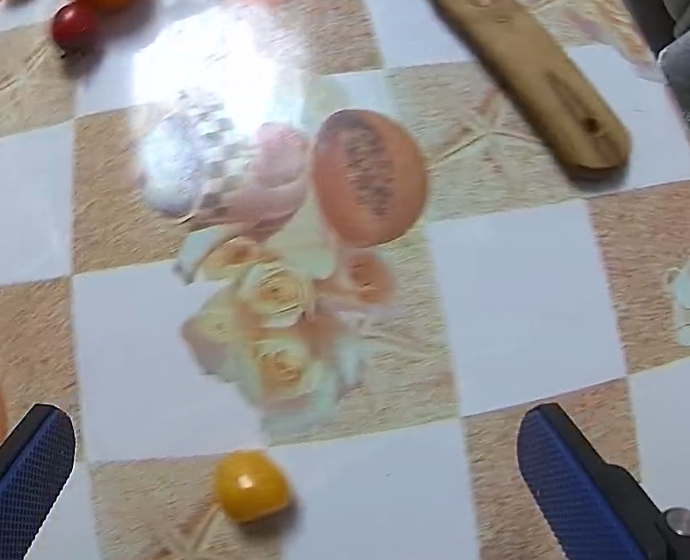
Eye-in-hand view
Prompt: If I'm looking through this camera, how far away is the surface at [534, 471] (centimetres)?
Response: 10.4 cm

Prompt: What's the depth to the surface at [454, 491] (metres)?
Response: 0.160 m

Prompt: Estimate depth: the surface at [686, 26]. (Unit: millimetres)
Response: 700 mm

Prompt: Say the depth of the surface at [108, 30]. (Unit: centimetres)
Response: 19.9 cm

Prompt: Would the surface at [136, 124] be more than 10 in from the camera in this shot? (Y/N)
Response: N

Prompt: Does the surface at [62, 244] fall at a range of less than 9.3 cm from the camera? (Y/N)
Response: N

